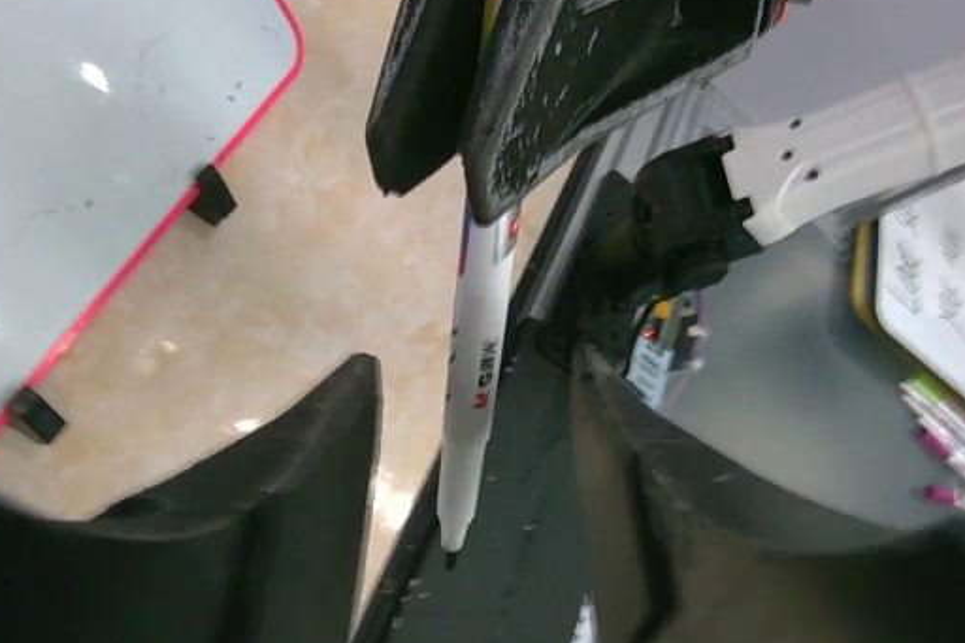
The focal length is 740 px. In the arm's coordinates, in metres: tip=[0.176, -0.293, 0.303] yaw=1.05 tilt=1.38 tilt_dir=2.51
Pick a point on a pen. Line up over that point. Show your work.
Pen: pixel (479, 368)
Spot straight below the gripper: (470, 369)
Error right in the picture ≈ -0.001 m
Error up in the picture ≈ -0.003 m
Picture right, in the arm's axes = (cos(yaw), sin(yaw)) = (cos(1.05), sin(1.05)) = (0.498, 0.867)
Picture up, in the arm's axes = (-sin(yaw), cos(yaw)) = (-0.867, 0.498)
Move = error right × picture right + error up × picture up = -0.001 × (0.498, 0.867) + (-0.003) × (-0.867, 0.498) = (0.002, -0.002) m
Target = tip + move = (0.176, -0.293) + (0.002, -0.002) = (0.178, -0.295) m
Length of the move = √(0.002² + (-0.002)²) = 0.003 m
Lined up before the move (within 0.02 m)? 0.003 < 0.02, so yes
